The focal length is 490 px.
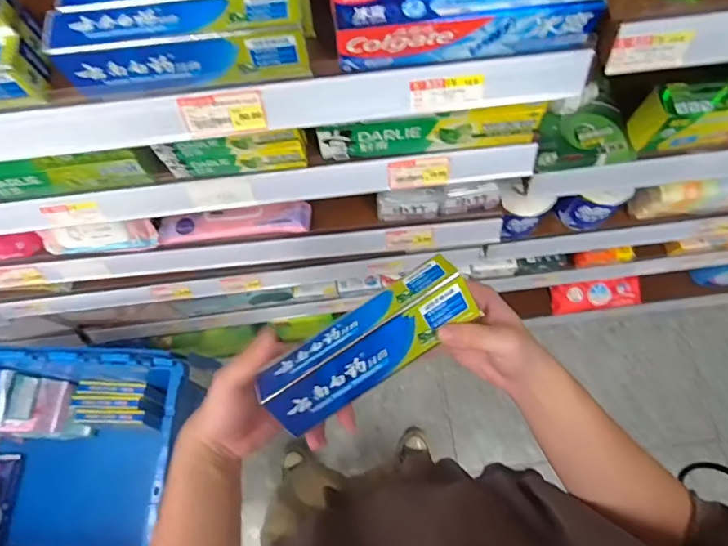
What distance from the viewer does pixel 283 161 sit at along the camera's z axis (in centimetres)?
54.3

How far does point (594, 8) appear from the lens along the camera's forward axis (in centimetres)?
37.1

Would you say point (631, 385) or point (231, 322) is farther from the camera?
point (631, 385)

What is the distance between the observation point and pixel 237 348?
1339 mm

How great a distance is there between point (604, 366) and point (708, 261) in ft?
1.87

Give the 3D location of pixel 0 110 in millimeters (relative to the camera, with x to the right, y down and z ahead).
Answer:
(-302, -135, 403)

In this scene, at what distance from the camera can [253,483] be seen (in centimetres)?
158.4

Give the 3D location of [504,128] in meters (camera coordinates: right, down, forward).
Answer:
(0.152, -0.157, 0.526)

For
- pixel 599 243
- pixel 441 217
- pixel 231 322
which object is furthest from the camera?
pixel 231 322

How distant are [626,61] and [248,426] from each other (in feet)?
1.47

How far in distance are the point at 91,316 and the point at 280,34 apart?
101.3 cm

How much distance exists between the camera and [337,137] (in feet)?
1.69

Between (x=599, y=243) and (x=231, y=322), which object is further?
(x=231, y=322)

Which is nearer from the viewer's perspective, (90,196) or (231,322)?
(90,196)

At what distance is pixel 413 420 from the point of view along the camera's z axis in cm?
165.5

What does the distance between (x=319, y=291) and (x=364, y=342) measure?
29.06 inches

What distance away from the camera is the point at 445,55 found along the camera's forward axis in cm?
40.0

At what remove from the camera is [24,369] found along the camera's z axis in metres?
1.01

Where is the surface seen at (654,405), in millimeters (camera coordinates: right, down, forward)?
(988, 450, 1695)

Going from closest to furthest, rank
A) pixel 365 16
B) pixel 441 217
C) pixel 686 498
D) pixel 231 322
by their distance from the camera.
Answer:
1. pixel 365 16
2. pixel 686 498
3. pixel 441 217
4. pixel 231 322

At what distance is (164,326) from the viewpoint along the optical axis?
1284mm

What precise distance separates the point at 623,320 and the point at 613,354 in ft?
0.40

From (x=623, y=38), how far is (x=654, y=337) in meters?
1.57
